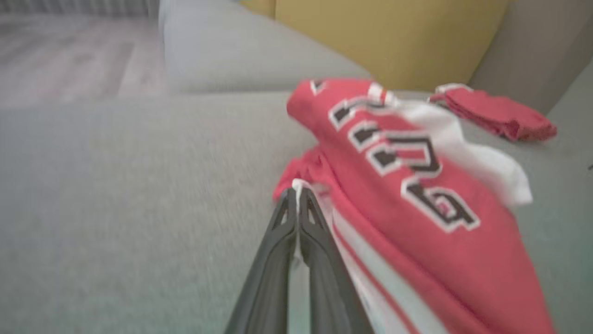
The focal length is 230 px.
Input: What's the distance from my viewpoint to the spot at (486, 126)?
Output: about 35.9 cm
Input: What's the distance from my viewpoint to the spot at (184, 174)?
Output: about 17.9 cm
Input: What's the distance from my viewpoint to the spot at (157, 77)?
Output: about 127.7 cm
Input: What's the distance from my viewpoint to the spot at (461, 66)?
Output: about 67.7 cm
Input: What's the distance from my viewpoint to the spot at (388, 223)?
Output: about 9.9 cm
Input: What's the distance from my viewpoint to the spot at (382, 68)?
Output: about 70.0 cm
